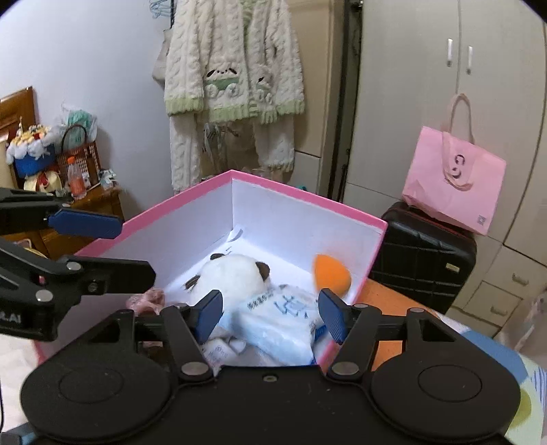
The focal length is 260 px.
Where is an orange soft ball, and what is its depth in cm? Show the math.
Pixel: (331, 274)
Endpoints: (313, 271), (351, 280)
Size in pixels = sqrt((351 - 313)^2 + (280 - 271)^2) = 39 px
Real size: about 4.5 cm
Depth = focal length * real size / size in pixels = 260 * 4.5 / 39 = 30.0 cm
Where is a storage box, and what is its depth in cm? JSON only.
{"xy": [283, 224], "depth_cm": 31.4}
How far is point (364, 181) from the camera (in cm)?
93.0
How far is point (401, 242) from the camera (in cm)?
72.3
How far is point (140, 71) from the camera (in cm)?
99.6
